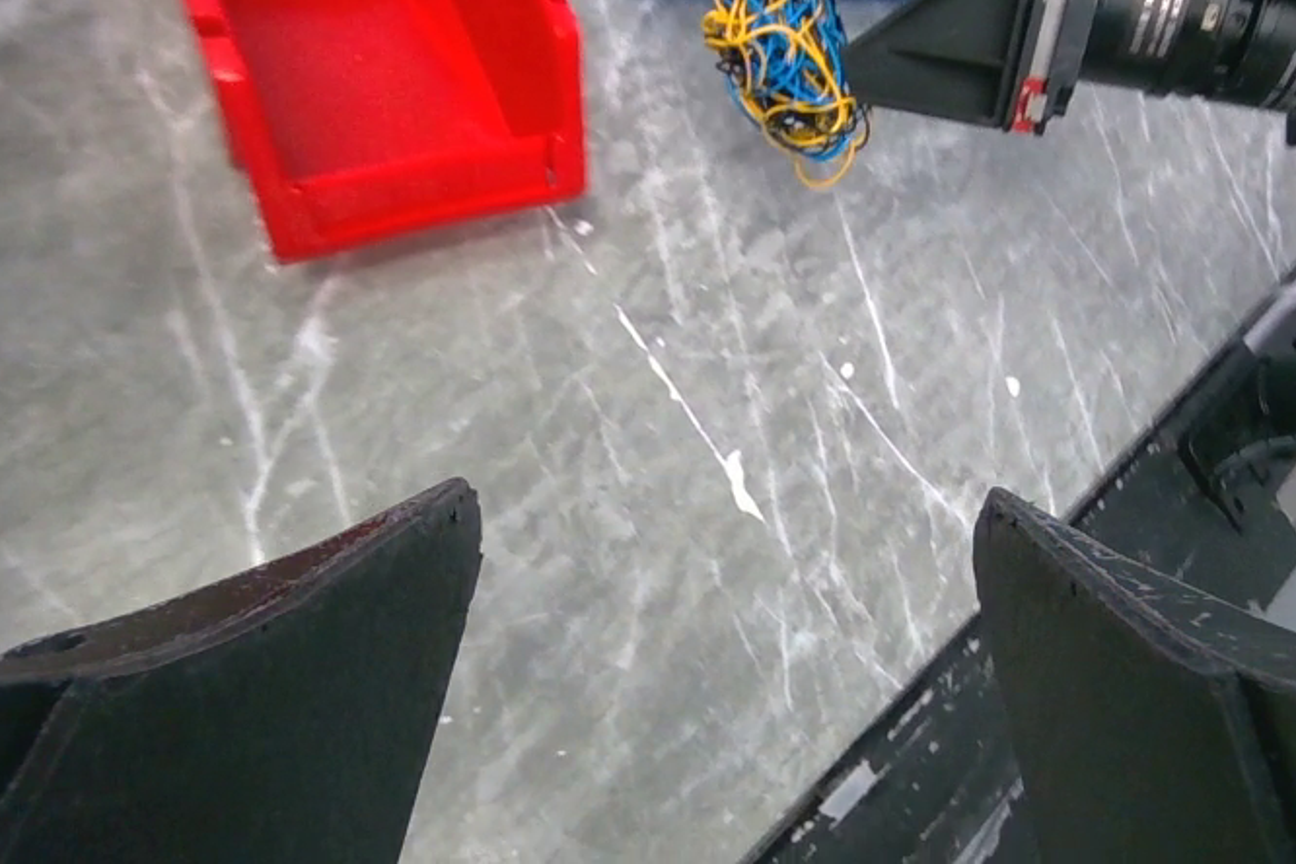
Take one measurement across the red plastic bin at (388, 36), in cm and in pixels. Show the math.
Physical span: about 11.9 cm
Edge pixels: (219, 96), (571, 13)
Span in the image = sqrt((571 - 219)^2 + (96 - 13)^2) = 362 px
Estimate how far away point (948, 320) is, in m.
0.455
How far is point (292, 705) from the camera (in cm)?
8.9
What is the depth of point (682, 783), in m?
0.332
